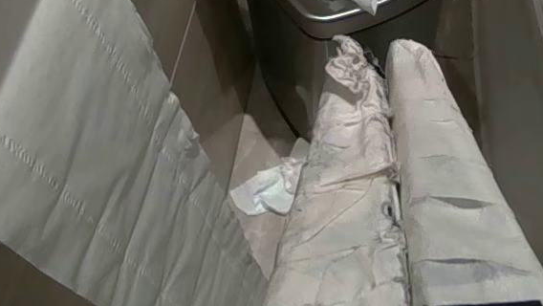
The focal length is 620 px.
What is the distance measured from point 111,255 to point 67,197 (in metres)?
0.052

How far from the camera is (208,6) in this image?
2.277ft

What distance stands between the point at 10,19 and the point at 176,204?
0.159 metres

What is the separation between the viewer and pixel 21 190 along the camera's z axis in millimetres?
192

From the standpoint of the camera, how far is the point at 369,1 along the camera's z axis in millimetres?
583

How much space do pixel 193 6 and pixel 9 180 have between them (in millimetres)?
488

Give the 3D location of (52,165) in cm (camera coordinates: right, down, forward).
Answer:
(-7.0, 0.4, 20.7)

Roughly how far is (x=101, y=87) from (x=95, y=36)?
0.019m

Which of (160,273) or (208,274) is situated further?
(208,274)

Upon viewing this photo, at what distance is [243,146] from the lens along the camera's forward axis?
0.863 meters

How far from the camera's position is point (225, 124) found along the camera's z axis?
2.638ft

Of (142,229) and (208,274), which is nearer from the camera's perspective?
(142,229)

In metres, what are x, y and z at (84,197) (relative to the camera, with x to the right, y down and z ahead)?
(-0.066, 0.015, 0.232)

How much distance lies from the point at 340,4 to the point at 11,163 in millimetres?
464

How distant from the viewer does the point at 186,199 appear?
13.62 inches

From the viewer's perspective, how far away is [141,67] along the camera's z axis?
0.847 ft

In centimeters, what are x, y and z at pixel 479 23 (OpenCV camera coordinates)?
(33.0, -20.5, 95.5)

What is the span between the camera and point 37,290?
387mm

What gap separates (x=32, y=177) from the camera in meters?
0.197

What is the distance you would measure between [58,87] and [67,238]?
55mm
